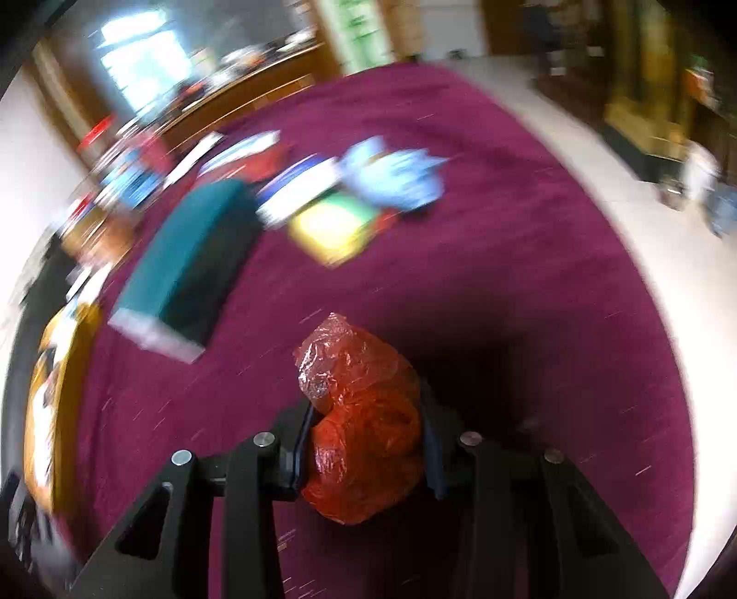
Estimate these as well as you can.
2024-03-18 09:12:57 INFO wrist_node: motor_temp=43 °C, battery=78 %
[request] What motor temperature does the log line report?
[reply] 43 °C
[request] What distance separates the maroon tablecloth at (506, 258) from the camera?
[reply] Around 147 millimeters.
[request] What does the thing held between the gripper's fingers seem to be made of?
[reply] Thin, crinkly plastic
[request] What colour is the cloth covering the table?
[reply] The cloth is a deep maroon purple.
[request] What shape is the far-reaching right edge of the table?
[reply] Curved and rounded
